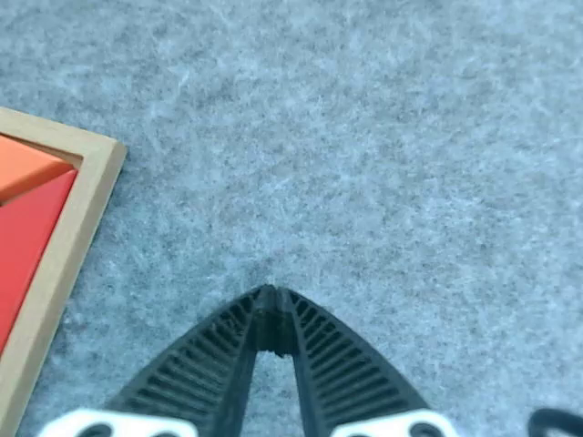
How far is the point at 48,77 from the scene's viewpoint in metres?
0.168

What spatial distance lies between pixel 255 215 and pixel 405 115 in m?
0.064

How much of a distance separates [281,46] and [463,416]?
0.465ft

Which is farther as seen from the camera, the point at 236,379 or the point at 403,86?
the point at 403,86

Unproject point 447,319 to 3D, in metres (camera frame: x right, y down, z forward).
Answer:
(0.046, 0.032, 0.131)

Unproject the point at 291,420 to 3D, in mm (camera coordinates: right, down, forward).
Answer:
(-4, 64, 131)

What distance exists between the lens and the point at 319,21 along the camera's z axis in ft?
0.518

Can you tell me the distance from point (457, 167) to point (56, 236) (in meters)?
0.140

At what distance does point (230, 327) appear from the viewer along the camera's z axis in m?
0.108

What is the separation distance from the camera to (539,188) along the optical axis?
0.136m

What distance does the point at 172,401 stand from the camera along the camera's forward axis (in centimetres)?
8.4

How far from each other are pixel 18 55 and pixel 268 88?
0.109 metres

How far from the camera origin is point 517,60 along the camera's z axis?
145 millimetres

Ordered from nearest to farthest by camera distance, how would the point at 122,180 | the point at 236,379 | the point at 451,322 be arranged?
1. the point at 236,379
2. the point at 451,322
3. the point at 122,180

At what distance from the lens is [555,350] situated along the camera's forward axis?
0.126m

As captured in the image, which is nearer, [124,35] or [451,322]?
[451,322]

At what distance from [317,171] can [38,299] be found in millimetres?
104

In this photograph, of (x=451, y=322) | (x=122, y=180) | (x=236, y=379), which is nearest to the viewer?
(x=236, y=379)

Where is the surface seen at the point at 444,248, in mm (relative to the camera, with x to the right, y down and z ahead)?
(47, 10, 136)

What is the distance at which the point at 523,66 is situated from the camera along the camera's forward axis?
144 millimetres

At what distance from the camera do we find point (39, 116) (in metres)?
0.165
